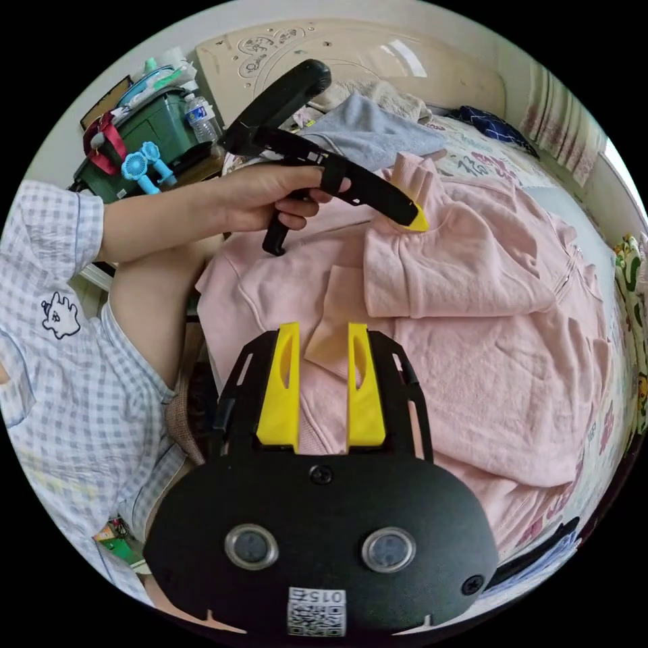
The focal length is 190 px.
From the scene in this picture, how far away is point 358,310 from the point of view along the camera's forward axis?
0.276 m

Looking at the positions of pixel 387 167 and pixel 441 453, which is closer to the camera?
pixel 441 453

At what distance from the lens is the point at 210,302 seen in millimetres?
338

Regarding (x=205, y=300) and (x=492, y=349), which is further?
(x=205, y=300)

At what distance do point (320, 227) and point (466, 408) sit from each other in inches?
15.38

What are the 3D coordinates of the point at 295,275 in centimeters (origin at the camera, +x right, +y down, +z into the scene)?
(-4.6, -9.1, 30.6)

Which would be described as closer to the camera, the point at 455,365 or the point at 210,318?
the point at 455,365

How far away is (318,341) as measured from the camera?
27.2 centimetres

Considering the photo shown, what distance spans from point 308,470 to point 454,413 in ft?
0.883

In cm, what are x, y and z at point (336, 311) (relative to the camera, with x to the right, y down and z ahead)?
(1.9, -2.8, 28.1)

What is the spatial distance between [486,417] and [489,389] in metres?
0.043

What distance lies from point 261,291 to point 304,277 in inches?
2.95

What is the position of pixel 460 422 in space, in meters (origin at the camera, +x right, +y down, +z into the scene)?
(0.197, 0.133, 0.215)

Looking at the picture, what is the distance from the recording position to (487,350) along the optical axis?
0.765ft

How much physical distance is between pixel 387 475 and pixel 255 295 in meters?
0.310

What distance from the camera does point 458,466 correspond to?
0.196m

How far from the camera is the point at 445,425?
0.718 ft

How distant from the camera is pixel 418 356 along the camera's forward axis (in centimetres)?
24.9

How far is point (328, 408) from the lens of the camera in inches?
9.70

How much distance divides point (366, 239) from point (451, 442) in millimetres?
341

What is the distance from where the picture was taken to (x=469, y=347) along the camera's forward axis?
0.238 metres
